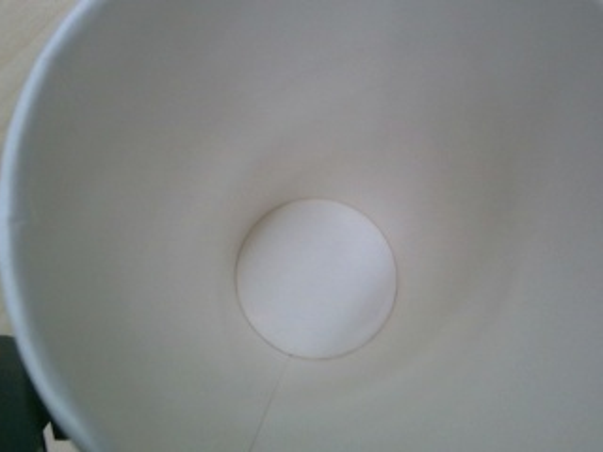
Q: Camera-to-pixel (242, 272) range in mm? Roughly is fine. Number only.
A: 155
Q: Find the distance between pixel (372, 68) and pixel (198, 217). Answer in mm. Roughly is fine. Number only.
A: 59
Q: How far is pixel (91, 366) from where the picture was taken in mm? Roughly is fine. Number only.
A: 63
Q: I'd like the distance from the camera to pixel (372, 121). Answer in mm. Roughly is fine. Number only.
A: 109
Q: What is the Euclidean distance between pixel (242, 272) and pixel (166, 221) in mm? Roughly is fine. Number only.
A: 64
